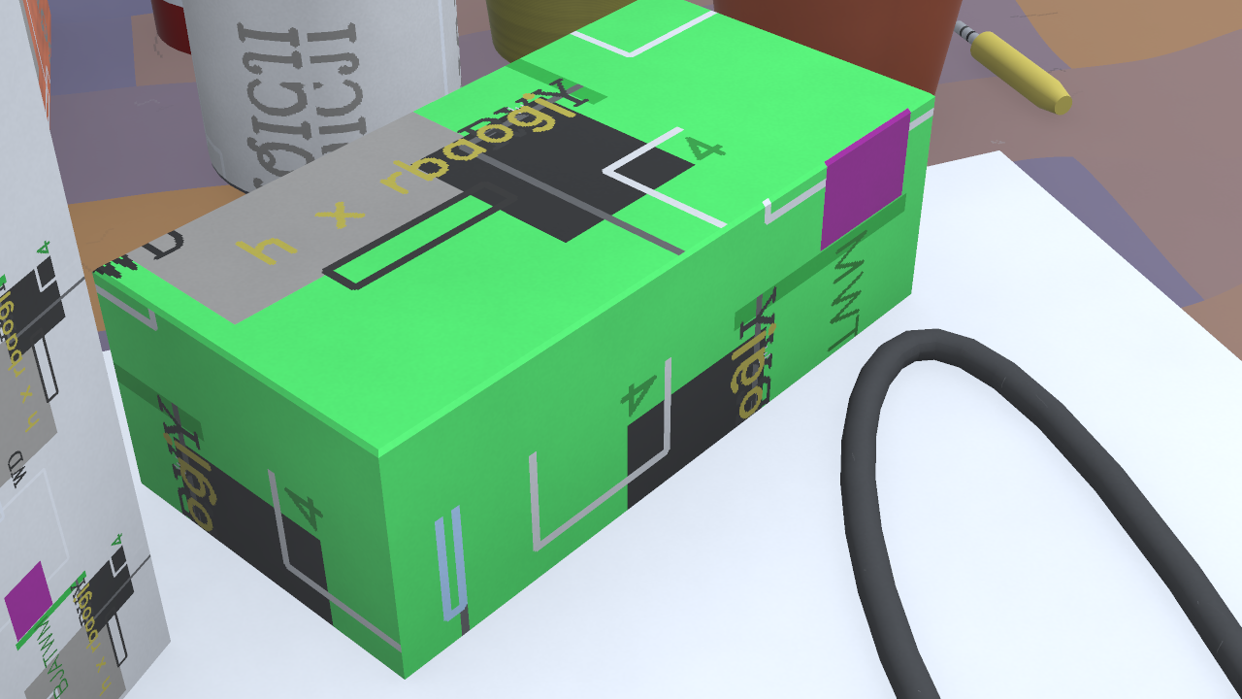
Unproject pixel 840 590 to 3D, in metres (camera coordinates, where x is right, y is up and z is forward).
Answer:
(0.040, -0.044, 0.310)

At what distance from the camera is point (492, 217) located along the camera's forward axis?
31.5cm

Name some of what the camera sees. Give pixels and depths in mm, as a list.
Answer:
- plug (1016,70): 463 mm

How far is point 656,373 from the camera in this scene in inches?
12.37

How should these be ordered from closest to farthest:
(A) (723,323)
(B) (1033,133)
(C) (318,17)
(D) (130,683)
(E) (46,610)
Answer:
(E) (46,610)
(D) (130,683)
(A) (723,323)
(C) (318,17)
(B) (1033,133)

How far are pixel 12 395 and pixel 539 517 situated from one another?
0.321 ft

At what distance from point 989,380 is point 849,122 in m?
0.062

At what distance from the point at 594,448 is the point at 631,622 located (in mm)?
32

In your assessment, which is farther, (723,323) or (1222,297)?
(1222,297)

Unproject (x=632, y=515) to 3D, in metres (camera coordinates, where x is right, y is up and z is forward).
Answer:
(0.002, -0.032, 0.327)

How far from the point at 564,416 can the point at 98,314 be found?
5.61 inches

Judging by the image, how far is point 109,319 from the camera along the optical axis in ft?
1.009

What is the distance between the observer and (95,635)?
27.7cm

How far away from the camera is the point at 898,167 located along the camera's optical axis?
1.163ft

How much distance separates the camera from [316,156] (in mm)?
406

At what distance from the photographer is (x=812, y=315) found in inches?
13.85

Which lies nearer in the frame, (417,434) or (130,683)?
(417,434)

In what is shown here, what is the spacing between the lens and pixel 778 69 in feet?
1.188
